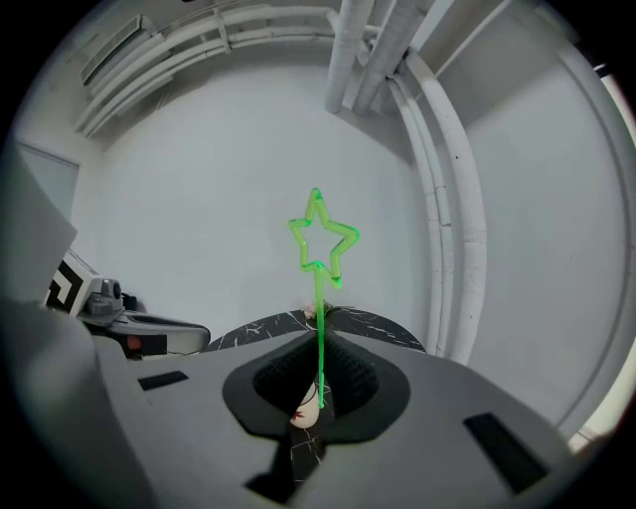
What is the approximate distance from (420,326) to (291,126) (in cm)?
174.8

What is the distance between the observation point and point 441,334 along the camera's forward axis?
23.22 inches

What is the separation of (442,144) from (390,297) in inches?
36.29

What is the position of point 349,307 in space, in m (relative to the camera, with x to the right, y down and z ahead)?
(0.167, 0.301, 0.833)

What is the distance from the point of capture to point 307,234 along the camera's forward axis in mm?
874

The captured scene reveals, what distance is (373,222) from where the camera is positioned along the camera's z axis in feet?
3.014

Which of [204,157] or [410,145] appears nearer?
[204,157]

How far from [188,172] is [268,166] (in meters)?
0.604

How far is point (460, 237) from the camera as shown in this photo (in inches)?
18.99

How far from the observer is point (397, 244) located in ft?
3.093

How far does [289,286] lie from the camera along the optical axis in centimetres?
87.8

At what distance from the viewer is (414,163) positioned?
90.4cm

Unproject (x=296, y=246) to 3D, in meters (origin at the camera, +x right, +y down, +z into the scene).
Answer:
(-0.138, -0.054, 0.874)

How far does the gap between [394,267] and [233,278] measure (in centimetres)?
102.9

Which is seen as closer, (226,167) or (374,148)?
(226,167)

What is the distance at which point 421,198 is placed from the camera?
94.9 cm
